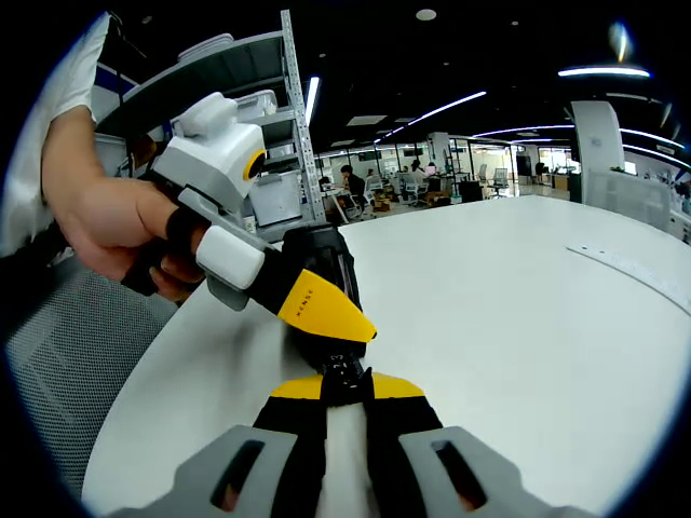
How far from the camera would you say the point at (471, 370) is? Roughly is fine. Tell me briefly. Roughly 11 cm from the viewpoint.
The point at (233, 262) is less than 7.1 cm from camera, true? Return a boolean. False
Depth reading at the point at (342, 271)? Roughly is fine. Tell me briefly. Maybe 14 cm.
